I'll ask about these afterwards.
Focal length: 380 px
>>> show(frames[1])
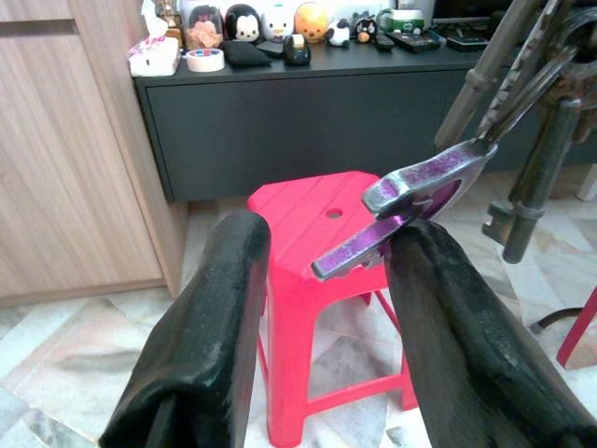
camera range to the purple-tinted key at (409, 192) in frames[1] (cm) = 8.9
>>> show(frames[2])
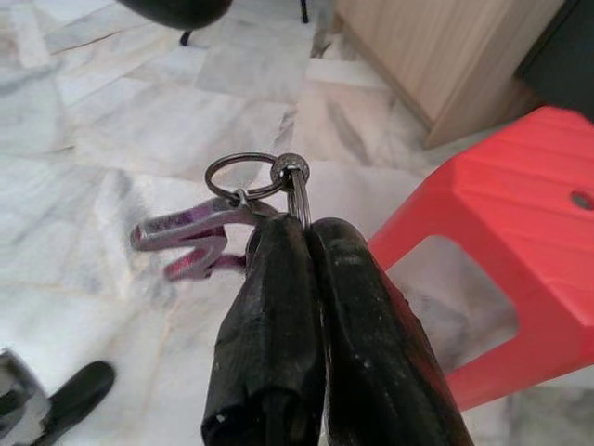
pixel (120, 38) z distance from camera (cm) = 121.4
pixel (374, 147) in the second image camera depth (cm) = 104.1
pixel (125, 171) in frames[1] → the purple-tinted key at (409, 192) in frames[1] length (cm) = 84.2
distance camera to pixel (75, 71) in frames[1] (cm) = 68.3
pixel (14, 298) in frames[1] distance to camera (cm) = 98.0
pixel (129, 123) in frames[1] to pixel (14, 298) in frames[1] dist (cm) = 58.1
